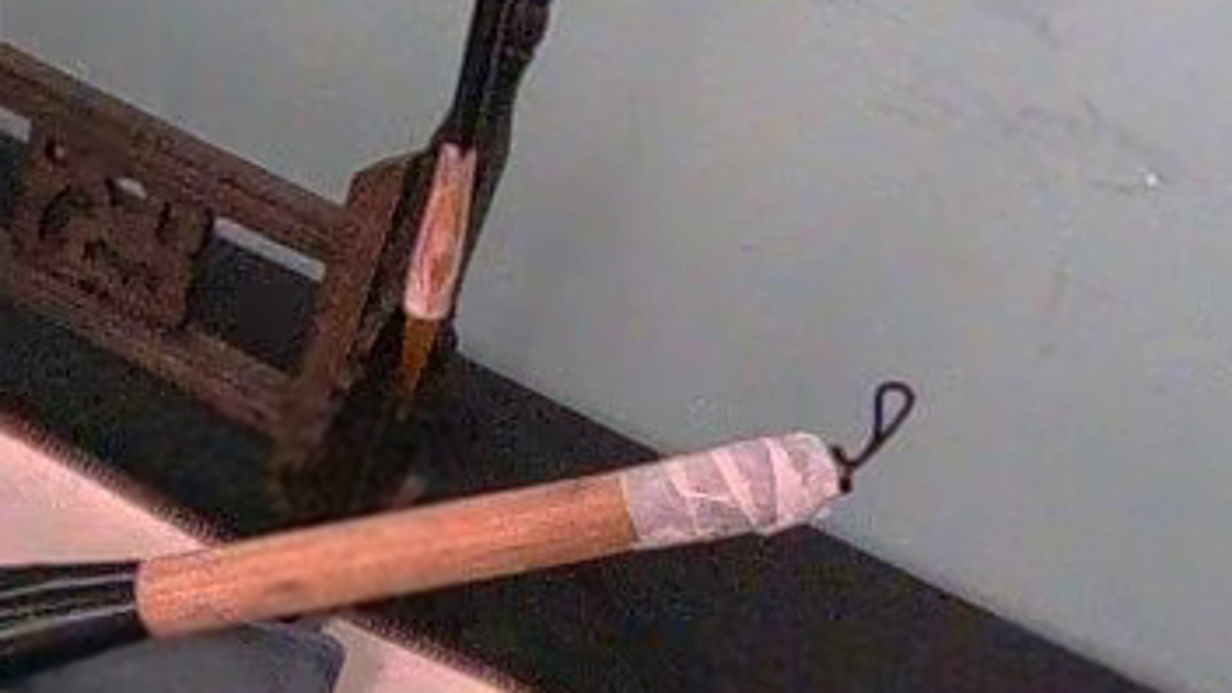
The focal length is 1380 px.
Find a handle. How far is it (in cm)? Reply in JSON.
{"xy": [768, 488], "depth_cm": 21.9}
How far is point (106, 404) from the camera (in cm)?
38.4
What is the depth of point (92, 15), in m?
0.492
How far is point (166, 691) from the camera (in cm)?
25.0
